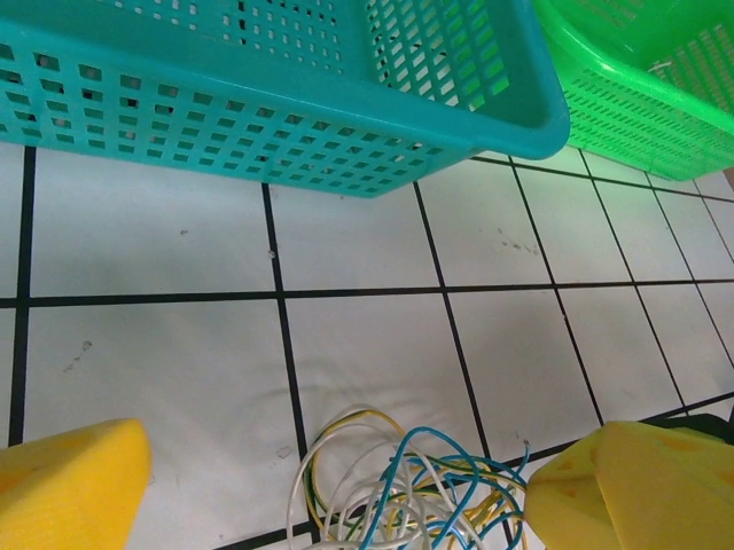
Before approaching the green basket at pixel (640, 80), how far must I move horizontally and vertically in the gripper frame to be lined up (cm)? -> right by 16.6, then up by 5.8
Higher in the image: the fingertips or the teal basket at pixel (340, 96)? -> The teal basket at pixel (340, 96)
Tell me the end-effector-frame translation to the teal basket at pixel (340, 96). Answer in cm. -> left by 0.9, then up by 6.1, then forward by 7.3
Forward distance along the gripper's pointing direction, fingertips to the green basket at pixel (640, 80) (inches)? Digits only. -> 9.2
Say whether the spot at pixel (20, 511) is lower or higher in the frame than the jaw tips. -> Lower
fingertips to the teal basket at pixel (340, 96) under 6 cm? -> No
